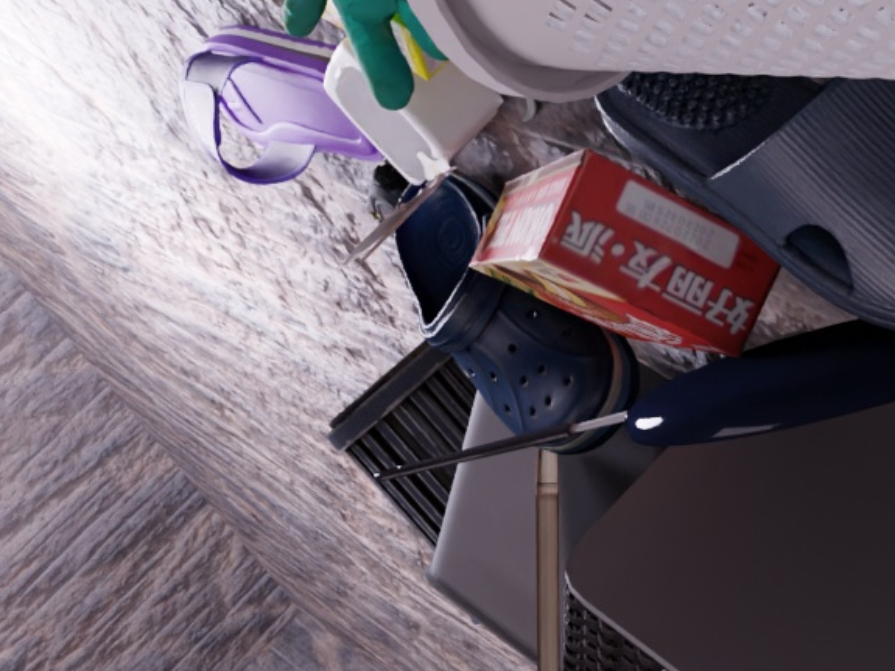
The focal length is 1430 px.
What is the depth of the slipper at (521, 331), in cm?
95.2
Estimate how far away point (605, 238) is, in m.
0.748
